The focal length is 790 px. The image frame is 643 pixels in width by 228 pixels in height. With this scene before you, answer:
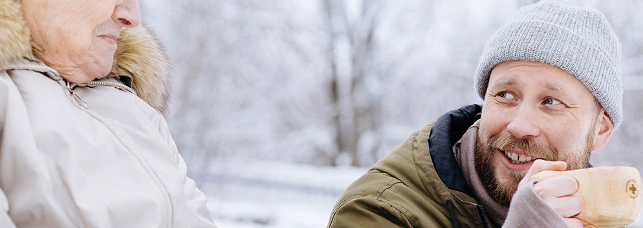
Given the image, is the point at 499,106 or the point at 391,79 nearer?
the point at 499,106

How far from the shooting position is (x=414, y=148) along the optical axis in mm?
2412

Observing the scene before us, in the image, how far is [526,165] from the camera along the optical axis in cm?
229

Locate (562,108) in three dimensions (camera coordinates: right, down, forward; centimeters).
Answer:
(70, -1, 234)

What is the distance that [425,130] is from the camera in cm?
253

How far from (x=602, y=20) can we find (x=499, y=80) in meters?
0.42

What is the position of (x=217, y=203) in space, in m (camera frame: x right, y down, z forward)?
(-1.66, 1.42, 12.49)

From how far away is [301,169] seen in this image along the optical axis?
13692mm

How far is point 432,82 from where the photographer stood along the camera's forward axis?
16488 mm

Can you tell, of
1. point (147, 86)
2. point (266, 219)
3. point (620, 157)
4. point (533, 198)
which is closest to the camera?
point (533, 198)

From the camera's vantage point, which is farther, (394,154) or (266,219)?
(266,219)

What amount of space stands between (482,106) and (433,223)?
0.56 meters

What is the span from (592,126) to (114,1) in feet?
4.84

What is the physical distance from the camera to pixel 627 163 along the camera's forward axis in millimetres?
14607

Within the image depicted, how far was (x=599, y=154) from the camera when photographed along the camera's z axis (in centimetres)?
1412

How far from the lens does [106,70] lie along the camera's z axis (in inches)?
75.4

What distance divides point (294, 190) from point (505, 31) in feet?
32.8

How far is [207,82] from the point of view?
13.8m

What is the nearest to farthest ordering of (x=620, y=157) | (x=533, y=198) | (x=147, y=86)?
(x=533, y=198)
(x=147, y=86)
(x=620, y=157)

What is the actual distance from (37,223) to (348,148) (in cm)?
1451

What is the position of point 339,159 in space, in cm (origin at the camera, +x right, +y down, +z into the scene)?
(36, 91, 1588)

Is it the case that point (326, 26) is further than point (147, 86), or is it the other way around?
point (326, 26)

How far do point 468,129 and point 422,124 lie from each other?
46.8 feet
